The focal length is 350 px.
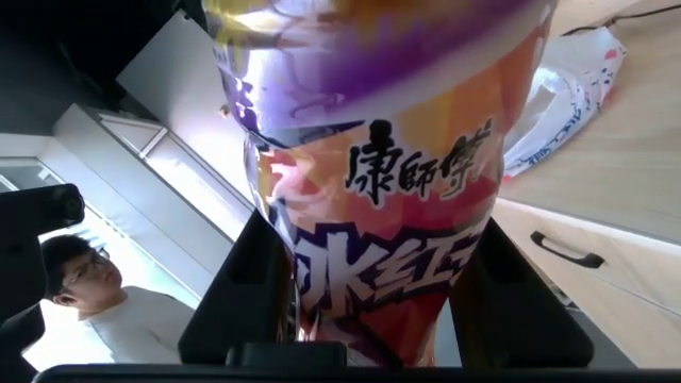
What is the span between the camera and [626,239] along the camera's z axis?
0.291 metres

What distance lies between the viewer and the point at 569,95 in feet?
1.545

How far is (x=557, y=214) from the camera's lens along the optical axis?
1.225ft

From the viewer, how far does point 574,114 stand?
1.508ft
